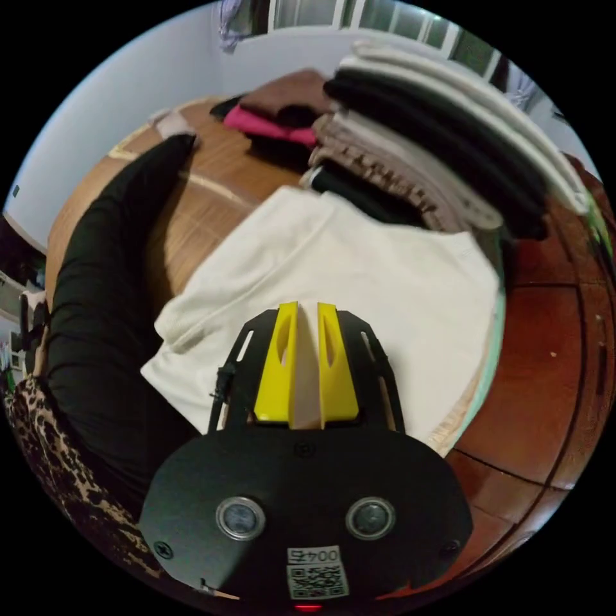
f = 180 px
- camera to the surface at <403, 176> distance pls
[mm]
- Roughly 203 millimeters.
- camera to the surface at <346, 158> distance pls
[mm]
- Roughly 238 millimeters.
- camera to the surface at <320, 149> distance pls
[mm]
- Roughly 251 millimeters.
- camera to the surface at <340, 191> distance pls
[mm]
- Roughly 289 millimeters.
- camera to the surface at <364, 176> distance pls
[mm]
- Roughly 250 millimeters.
